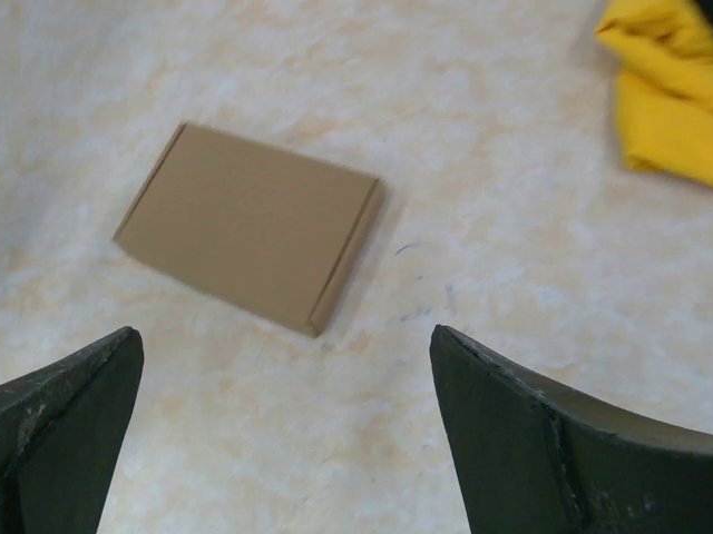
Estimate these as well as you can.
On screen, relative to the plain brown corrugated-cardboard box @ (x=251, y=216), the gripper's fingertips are lower.
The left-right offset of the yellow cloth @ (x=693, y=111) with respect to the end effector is 29.1cm to the right.
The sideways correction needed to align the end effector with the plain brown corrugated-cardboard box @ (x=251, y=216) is 3.5cm to the left.
